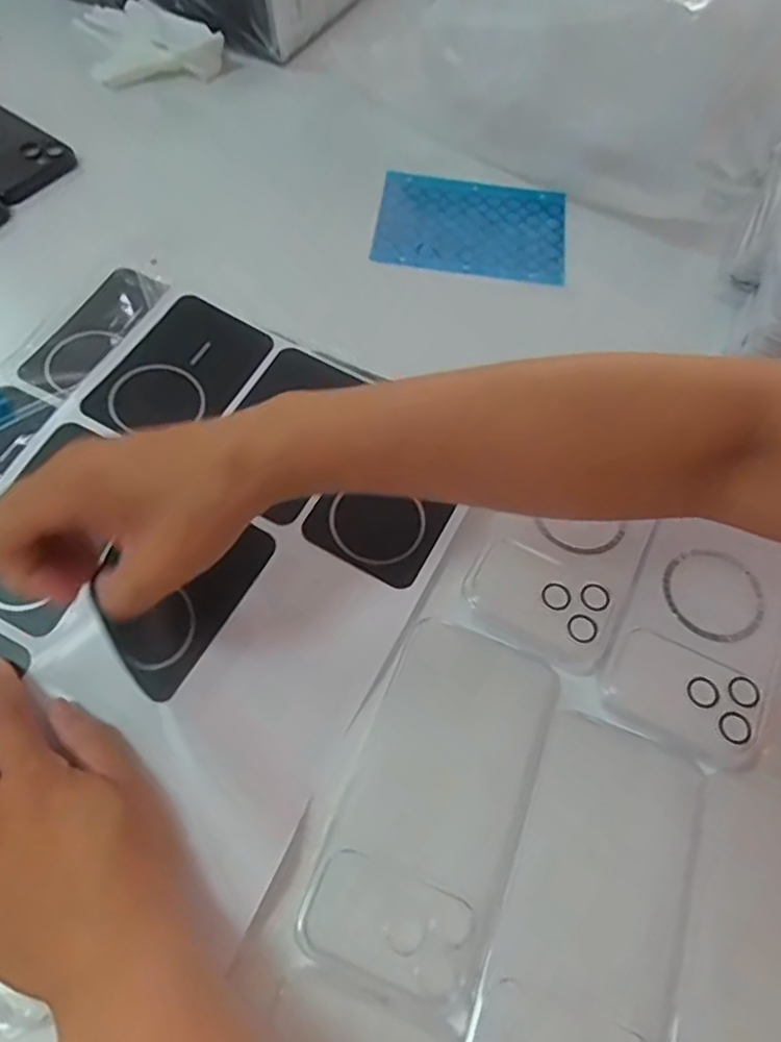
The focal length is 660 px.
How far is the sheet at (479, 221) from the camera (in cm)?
51.1
